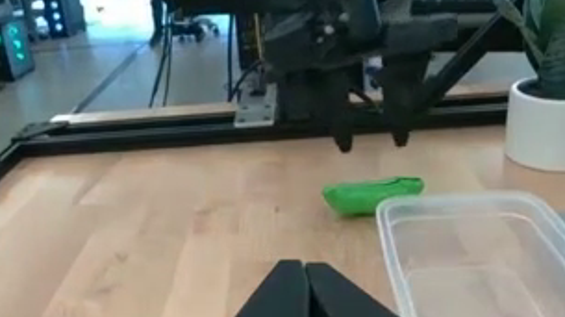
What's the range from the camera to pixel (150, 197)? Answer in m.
0.626 m

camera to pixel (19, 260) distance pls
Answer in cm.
52.0 cm

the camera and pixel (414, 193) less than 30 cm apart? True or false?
False

